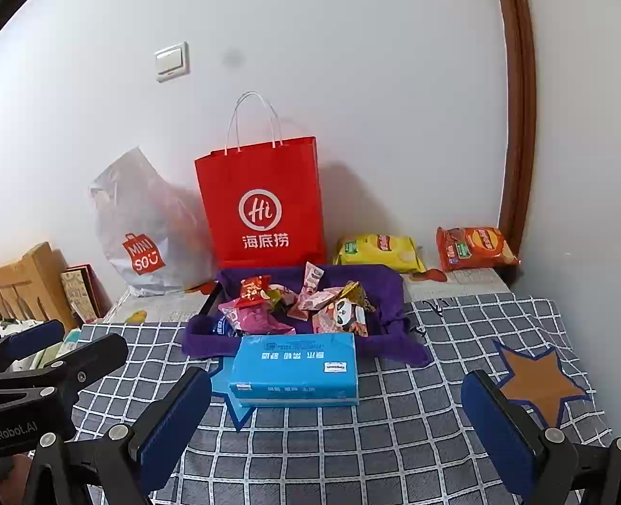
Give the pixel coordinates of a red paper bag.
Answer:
(262,205)

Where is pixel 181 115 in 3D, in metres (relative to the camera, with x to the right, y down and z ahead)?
(-0.311, -0.332, 0.598)

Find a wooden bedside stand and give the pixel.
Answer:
(26, 286)

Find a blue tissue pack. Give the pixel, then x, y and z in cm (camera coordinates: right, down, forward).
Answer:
[295, 369], at (-1.9, 13.7, 32.7)

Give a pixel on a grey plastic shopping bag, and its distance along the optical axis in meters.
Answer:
[150, 233], 0.533 meters

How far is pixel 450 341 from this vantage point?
1.317 ft

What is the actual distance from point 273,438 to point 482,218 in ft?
2.273

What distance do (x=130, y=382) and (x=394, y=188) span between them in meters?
0.666

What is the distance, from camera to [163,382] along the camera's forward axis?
387mm

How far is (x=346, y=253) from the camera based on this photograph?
60.3cm

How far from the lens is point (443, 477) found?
21.9cm

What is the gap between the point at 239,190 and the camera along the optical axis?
54.0cm

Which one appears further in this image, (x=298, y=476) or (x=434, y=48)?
(x=434, y=48)

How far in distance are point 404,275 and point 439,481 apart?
426mm

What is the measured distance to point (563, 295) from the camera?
1.446 feet

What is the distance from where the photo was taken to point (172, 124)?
1.995 ft

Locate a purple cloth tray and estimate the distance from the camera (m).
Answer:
(391, 295), 0.477 m

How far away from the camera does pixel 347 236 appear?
0.662 meters

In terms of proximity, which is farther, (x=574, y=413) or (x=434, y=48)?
(x=434, y=48)

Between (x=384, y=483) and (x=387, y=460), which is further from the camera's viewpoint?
(x=387, y=460)

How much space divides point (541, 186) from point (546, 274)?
0.204 metres

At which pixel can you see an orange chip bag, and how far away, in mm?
(474, 247), 588 mm

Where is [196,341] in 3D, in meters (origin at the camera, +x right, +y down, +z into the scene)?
(-0.181, 0.134, 0.422)
